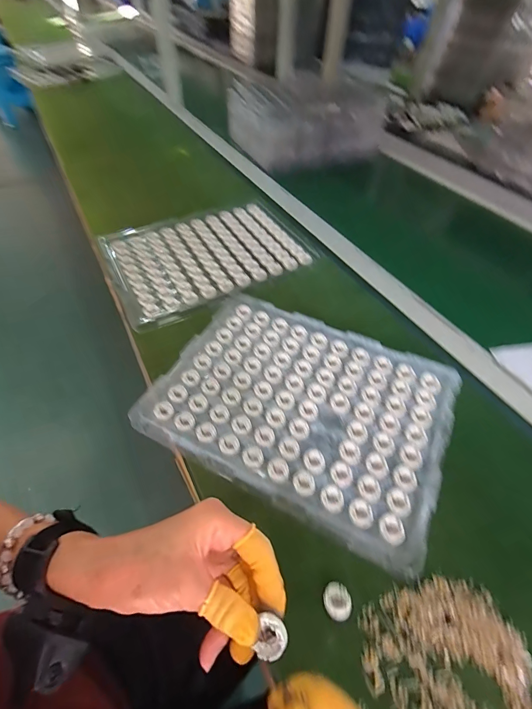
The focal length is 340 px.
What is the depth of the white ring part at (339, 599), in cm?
30.0
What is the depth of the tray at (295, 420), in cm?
42.7
